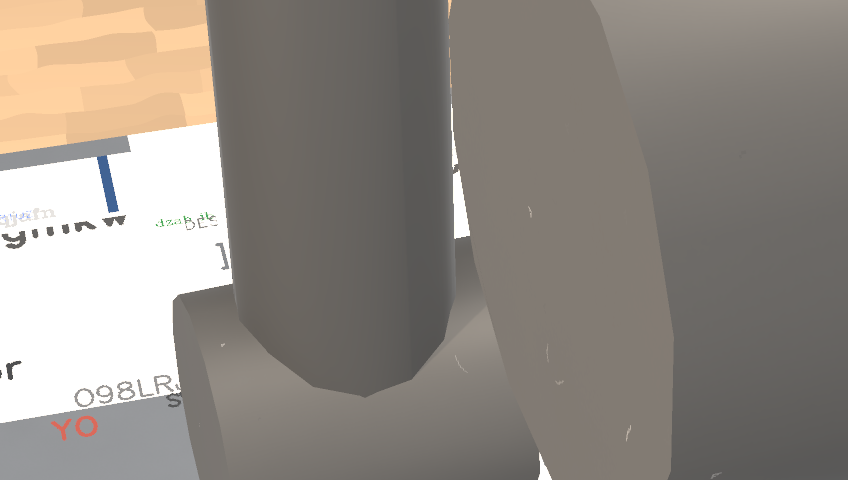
Determine whether pixel (380, 75) or pixel (459, 222) is closer to the camera. Pixel (380, 75).
How far off is pixel (279, 392) from whoever took this picture in centimetres? A rough figure will do. Say it as you would aloud. Seventy-five centimetres.
I'd like the distance from the camera to pixel (379, 419). (in centimetres) A rough figure will do. Say it as you would aloud. Seventy-six centimetres.
Quick one: depth of pixel (186, 405) in centimetres? A rough figure will do. Say it as you would aloud. Eighty-three centimetres.
Depth of pixel (259, 478) from the viewer in centimetres? A rough figure will do. Say it as you would aloud. Seventy-five centimetres.
How far off is pixel (459, 222) from pixel (279, 392) in centimetres? A rough figure will do. Say it as you would aloud. Thirty-four centimetres.
For this image, determine the depth of pixel (492, 331). (in centimetres) A rough figure will do. Say it as you would aloud. Seventy-seven centimetres.
Now find how far pixel (379, 419) is from pixel (492, 331). (in centimetres) A rough figure will do. Say it as you would aloud. Five centimetres.
